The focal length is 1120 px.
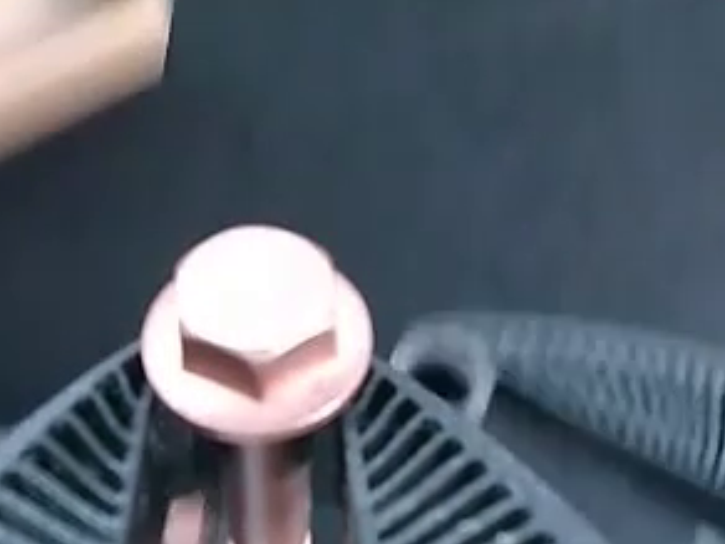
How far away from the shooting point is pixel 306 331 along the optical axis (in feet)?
0.336

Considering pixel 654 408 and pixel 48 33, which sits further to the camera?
pixel 48 33

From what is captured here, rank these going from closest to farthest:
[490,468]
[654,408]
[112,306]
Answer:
[490,468]
[654,408]
[112,306]

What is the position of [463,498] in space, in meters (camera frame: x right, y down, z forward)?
(0.009, 0.019, 0.097)

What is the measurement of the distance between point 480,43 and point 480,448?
271 mm

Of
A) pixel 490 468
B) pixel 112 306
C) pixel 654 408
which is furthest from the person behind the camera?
pixel 112 306

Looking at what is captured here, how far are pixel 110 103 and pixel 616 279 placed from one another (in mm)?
164

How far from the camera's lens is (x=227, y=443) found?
10.7 centimetres

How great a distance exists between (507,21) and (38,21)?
0.483 ft

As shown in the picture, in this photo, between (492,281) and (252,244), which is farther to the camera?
(492,281)

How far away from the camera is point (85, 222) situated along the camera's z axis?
324mm

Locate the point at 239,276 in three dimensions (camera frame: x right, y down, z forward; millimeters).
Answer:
(-11, 0, 104)

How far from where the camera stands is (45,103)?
0.326 metres

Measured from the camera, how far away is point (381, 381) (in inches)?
4.48

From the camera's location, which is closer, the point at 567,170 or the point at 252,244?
the point at 252,244

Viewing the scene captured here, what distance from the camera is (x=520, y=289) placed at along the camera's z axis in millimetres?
342

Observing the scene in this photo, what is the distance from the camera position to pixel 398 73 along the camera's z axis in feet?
1.150

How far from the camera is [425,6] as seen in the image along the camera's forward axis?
35.7 cm

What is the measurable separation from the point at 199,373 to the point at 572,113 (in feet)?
0.892

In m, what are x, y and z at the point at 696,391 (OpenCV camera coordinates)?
(0.054, 0.019, 0.183)

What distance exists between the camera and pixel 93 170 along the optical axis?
1.076ft

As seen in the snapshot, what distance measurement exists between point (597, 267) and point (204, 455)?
0.252 metres

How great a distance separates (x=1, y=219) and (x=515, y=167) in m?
0.155
